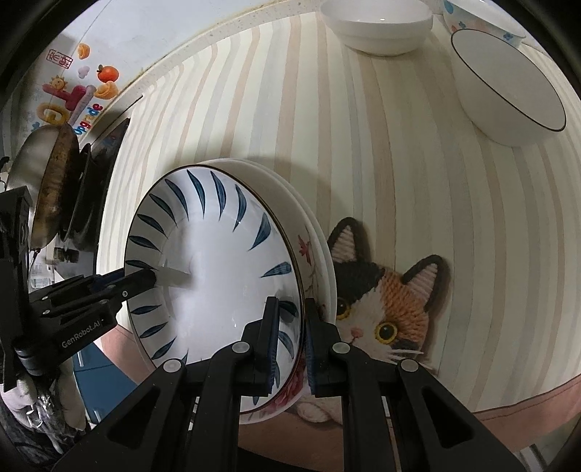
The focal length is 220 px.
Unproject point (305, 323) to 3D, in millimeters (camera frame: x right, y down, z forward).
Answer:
(8, 35, 97)

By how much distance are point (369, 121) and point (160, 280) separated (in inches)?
8.69

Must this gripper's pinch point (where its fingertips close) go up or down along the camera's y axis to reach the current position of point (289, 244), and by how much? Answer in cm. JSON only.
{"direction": "up", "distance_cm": 3.7}

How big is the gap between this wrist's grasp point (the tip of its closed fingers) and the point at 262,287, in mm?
21

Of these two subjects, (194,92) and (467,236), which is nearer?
(467,236)

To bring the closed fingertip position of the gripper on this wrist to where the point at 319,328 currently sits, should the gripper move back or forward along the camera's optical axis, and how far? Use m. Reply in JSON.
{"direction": "back", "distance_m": 0.040}

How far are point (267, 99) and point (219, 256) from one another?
0.161 metres

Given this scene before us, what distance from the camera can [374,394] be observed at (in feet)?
0.171

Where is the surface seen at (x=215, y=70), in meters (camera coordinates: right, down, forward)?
(-0.103, -0.248, 0.230)

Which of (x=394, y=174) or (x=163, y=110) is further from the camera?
(x=163, y=110)

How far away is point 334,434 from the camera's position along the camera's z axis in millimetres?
128

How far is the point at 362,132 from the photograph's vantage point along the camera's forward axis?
151mm

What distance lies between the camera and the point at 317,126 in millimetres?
165

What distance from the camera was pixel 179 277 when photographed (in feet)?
0.542

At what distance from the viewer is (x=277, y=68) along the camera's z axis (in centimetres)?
19.0

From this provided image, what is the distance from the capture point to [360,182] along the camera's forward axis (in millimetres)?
148

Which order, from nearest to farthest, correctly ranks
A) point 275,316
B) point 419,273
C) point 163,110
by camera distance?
point 275,316, point 419,273, point 163,110

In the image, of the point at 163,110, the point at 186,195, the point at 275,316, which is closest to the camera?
the point at 275,316

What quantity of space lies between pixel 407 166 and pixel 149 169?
302mm

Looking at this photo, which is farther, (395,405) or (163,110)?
(163,110)

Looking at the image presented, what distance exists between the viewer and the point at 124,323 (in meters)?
0.237

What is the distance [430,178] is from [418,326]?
0.102 m

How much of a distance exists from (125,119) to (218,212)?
0.443 metres

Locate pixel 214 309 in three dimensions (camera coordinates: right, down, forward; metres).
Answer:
(-0.054, 0.047, 0.152)

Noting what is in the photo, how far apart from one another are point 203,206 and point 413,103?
0.619 ft

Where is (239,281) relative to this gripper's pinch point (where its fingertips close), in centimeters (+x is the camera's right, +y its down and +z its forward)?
(-3.3, -1.3, 1.3)

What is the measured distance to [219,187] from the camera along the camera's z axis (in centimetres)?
13.8
